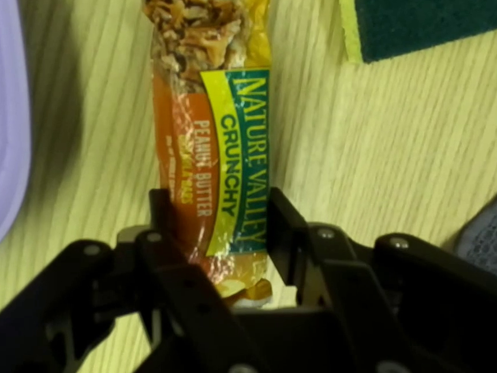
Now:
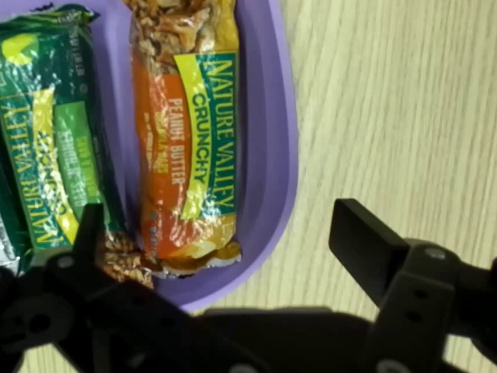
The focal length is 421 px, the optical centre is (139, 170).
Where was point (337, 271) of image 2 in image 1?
hidden
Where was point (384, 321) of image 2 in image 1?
on the gripper
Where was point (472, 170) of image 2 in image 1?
hidden
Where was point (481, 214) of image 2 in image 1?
hidden
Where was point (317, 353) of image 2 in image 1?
on the gripper
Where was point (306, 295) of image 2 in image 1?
hidden
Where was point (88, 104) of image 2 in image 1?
out of view
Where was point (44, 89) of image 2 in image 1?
out of view
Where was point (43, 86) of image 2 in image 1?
out of view
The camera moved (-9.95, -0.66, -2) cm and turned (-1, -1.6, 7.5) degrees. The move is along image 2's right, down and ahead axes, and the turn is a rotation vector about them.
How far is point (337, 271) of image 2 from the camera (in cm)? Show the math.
Same point in image 1: hidden, so can't triangulate
Estimated depth ≈ 21.4 cm
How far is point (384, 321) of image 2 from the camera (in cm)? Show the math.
Same point in image 1: it moves with the camera, so can't triangulate
Estimated depth ≈ 8.1 cm
